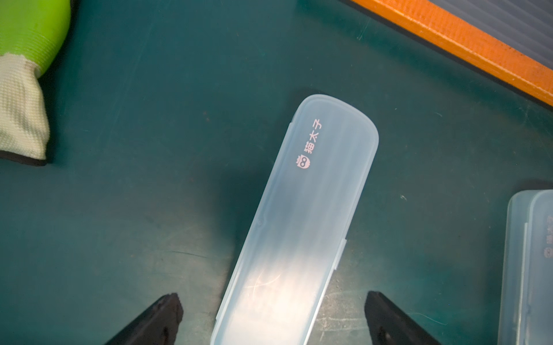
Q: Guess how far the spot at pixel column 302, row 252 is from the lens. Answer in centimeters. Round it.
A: around 17 cm
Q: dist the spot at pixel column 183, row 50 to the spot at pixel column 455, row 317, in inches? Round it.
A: around 13 in
